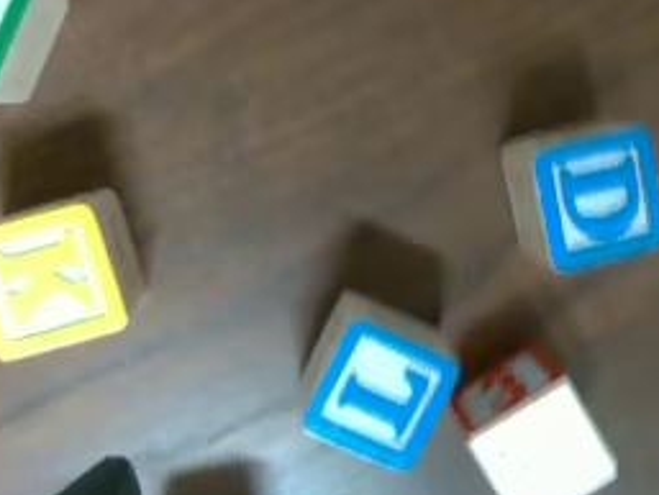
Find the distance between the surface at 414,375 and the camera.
Approx. 20.5 cm
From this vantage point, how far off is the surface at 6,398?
Approx. 23.3 cm
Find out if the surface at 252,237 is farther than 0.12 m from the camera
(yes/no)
Yes
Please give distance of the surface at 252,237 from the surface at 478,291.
Approx. 6.5 cm
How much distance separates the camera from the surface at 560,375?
Approx. 21.9 cm
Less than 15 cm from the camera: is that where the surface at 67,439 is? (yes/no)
No
